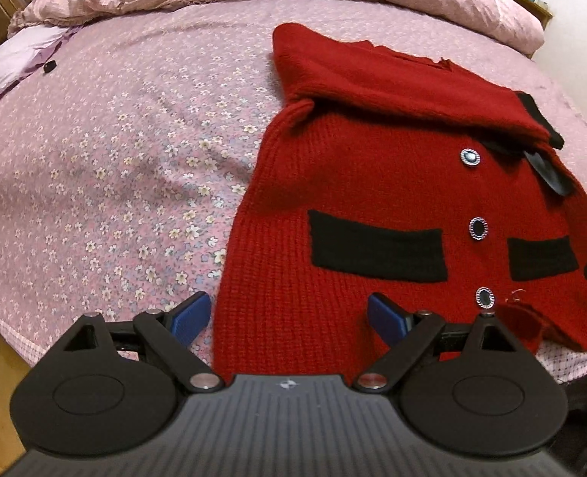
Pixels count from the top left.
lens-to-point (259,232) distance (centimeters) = 17.3
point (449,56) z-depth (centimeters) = 40.5
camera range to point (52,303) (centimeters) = 17.2
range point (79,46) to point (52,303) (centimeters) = 58.4
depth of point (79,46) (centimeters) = 37.5
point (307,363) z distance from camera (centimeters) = 13.9
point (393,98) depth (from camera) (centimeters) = 23.5
